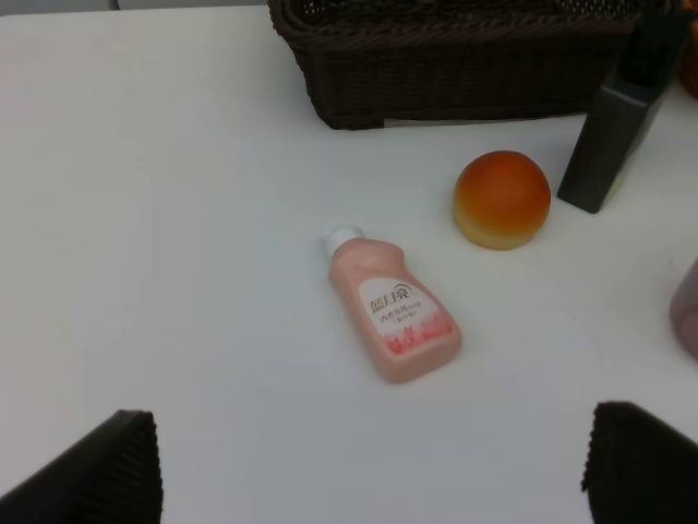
[request] The small pink bottle at <393, 323> from the surface at <185, 449>, distance, in inches? Answer in JSON.
[reply] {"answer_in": 5.6}
[request] The surface at <171, 429> from the surface at <192, 146>, distance, in inches? Answer in JSON.
[reply] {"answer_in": 9.3}
[request] The surface at <649, 338> from the surface at <548, 131>, distance, in inches? Answer in JSON.
[reply] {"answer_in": 7.7}
[request] The surface at <248, 247> from the surface at <37, 92>, distance, in inches? Answer in JSON.
[reply] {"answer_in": 9.8}
[request] Find the distance between the small pink bottle at <393, 323> and the camera. (Unit: inches) Answer in JSON.
[reply] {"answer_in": 15.9}
[request] For the surface at <548, 131> and the surface at <185, 449>, how much farther from the camera is the first, in inches? Answer in JSON.
[reply] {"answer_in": 6.2}
[request] Please tell me the depth of the surface at <171, 429> as seen from the camera. (Unit: inches) Answer in JSON.
[reply] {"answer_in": 15.7}
